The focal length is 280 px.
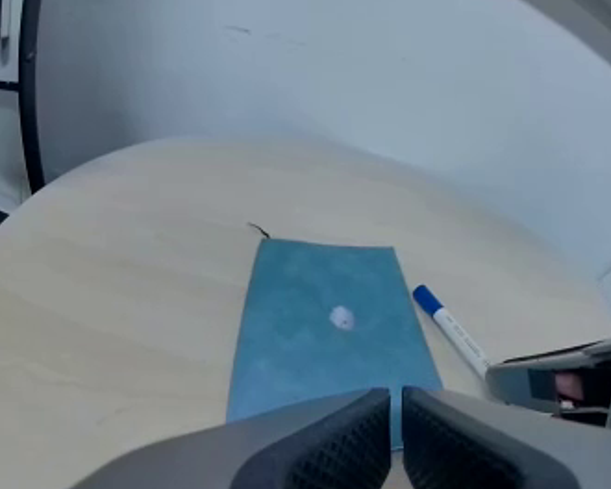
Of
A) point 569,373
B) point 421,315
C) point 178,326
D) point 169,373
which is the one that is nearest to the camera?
point 569,373

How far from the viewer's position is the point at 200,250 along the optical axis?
11.58 inches

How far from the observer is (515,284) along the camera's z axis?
334 millimetres

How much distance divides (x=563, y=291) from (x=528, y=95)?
61.9 cm

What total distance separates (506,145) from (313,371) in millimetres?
859

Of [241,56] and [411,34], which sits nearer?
[411,34]

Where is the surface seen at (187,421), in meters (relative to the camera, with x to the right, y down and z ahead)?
(-0.078, 0.105, 0.159)

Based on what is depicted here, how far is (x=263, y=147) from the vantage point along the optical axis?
2.056 ft

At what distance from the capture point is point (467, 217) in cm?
52.3

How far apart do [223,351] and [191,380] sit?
0.101 ft

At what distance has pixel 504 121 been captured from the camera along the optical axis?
642 mm

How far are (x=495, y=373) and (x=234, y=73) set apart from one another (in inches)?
36.60

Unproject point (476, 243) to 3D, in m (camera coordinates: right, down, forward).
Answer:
(0.293, -0.003, 0.422)

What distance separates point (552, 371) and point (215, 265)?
0.284m

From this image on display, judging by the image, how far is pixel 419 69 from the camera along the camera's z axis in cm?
65.0

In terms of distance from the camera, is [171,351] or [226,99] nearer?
[171,351]

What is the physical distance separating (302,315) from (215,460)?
17.4 centimetres

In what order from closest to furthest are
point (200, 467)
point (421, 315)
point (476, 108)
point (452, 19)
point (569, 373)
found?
point (200, 467)
point (569, 373)
point (421, 315)
point (452, 19)
point (476, 108)

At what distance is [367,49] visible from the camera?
2.172 ft

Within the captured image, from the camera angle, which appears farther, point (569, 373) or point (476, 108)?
point (476, 108)

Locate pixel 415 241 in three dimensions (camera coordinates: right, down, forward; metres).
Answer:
(0.160, -0.005, 0.388)

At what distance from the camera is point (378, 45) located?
25.58 inches

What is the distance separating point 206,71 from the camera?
79.5 cm
